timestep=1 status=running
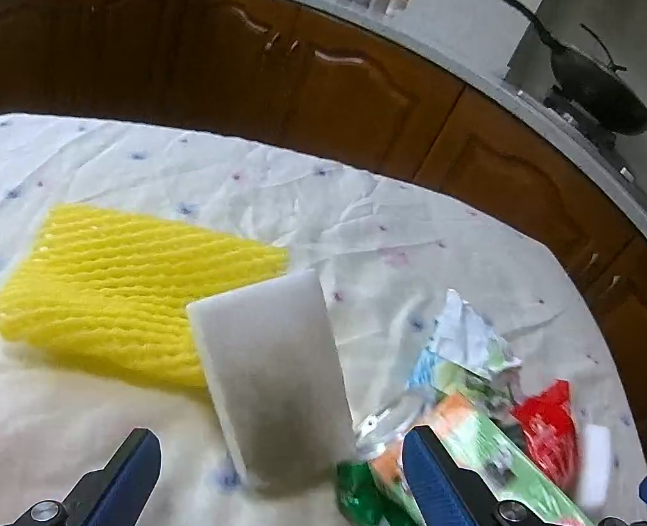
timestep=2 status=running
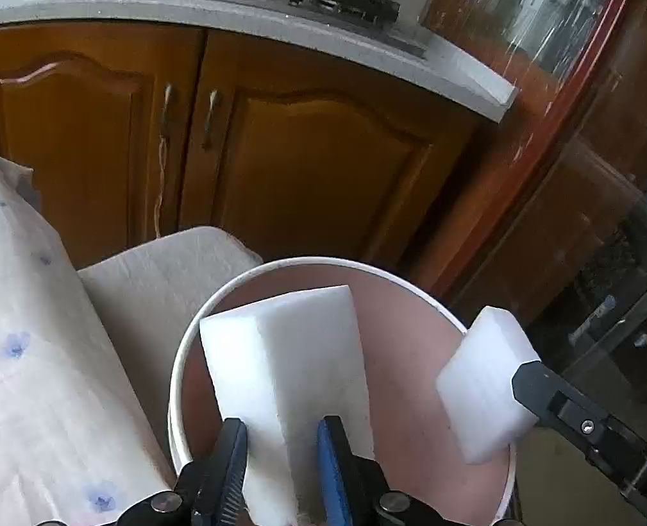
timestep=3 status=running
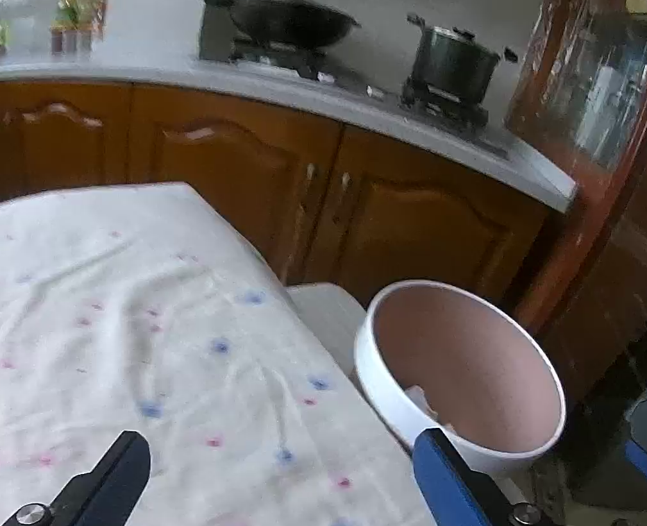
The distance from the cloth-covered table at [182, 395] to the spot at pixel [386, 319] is 8.0 inches.
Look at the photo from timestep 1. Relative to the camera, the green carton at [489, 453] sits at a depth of 4.9 inches.
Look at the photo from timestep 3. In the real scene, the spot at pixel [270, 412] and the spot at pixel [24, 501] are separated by 6.3 inches, point to point.
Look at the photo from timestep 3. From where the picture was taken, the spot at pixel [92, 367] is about 8.6 inches away.
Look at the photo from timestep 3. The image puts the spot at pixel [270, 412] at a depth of 9.2 inches.
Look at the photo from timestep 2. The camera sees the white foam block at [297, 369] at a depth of 4.3 inches.
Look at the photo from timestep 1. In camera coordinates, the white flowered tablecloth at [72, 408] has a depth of 5.5 inches.
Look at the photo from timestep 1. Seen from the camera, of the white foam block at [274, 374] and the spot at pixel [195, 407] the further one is the spot at pixel [195, 407].
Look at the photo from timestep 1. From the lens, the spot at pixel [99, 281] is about 6.5 inches away.
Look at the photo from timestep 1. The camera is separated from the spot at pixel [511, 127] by 27.7 inches.
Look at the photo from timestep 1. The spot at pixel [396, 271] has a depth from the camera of 11.4 inches.
